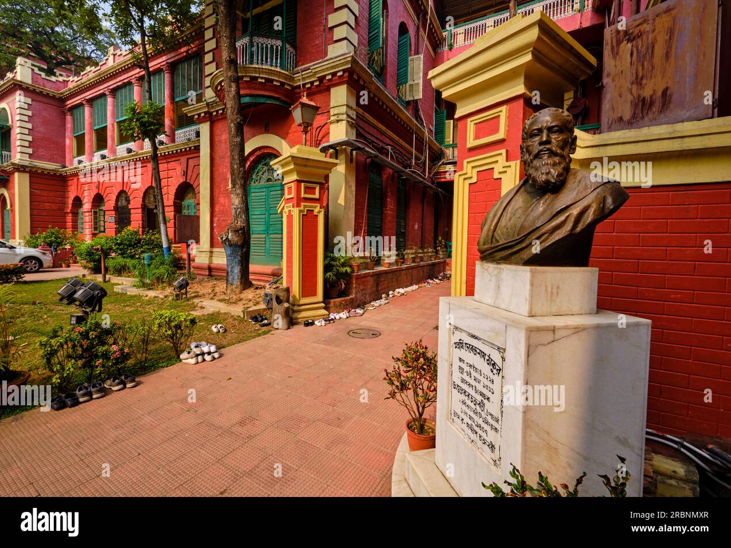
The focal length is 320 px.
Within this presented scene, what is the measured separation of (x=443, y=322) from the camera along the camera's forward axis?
2265 millimetres

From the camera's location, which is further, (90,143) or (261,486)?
(90,143)

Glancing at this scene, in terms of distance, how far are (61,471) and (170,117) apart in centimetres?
1619

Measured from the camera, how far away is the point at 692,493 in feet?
7.11

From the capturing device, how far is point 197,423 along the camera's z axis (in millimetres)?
3199

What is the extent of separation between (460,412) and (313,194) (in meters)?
6.00

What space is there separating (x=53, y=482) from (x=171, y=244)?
1339cm

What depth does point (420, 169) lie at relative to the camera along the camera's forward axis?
14749 mm

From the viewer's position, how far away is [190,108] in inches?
472

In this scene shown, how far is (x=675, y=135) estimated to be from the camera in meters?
2.64

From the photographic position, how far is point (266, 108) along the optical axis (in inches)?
398

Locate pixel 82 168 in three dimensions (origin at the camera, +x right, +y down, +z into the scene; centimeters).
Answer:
(-1623, -603, 1840)

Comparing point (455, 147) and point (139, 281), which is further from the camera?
point (455, 147)

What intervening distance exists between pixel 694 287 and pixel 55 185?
27633mm

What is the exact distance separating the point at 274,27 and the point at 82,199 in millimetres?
16553

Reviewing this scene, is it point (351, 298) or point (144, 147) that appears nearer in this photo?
point (351, 298)

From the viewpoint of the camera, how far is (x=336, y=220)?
29.5 feet

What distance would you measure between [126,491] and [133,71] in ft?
66.5

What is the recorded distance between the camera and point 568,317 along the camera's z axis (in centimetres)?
187

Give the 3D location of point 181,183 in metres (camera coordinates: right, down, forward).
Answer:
(-8.14, -4.02, 14.21)

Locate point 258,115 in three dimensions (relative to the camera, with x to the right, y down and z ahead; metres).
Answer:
(-3.45, -5.13, 10.40)
